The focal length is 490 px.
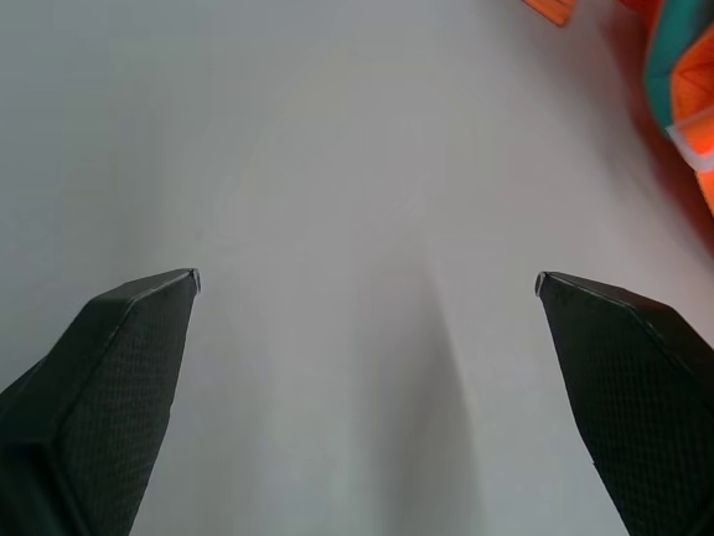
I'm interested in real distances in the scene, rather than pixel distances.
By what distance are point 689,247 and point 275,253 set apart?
0.18 m

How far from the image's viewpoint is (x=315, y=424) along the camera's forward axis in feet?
0.38

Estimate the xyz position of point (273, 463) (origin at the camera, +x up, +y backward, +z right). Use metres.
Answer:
(-0.043, -0.107, -0.018)

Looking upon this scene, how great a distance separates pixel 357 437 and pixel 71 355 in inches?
2.87

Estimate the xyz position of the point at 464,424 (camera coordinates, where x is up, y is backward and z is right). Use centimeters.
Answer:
(-4.0, -12.7, 2.7)

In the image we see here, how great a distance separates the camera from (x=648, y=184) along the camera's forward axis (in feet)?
0.71

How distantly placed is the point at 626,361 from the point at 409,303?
0.07m

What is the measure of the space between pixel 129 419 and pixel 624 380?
0.236 feet

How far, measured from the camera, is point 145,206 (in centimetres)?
12.4

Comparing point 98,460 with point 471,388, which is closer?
point 98,460

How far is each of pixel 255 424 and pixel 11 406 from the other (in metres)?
0.06

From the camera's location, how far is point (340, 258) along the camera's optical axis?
0.458 feet

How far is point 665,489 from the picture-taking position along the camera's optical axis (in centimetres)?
6.5

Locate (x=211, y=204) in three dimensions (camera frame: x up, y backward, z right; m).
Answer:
(0.017, -0.132, -0.040)

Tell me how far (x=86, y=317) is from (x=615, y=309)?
0.256 feet

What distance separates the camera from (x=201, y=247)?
12.5 centimetres

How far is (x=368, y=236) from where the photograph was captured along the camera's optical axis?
0.480 ft

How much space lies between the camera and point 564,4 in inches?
9.63

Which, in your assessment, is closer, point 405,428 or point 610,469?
point 610,469

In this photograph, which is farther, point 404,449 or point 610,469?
point 404,449

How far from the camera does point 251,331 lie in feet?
0.39
